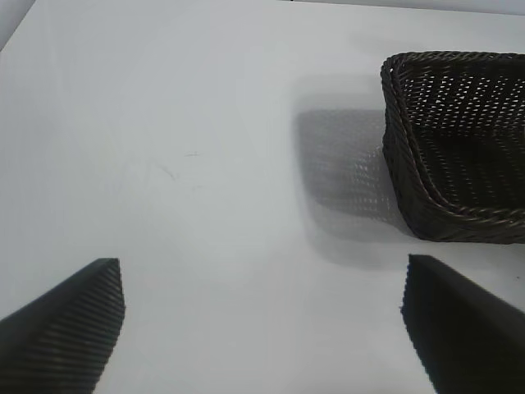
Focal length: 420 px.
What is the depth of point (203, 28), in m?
0.592
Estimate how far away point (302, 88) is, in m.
0.533
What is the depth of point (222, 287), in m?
0.366
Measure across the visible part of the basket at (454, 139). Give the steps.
True size ≈ 18.9 cm
Opposite edges: (452, 52), (452, 240)
Size in pixels = 240 - 52 = 188 px
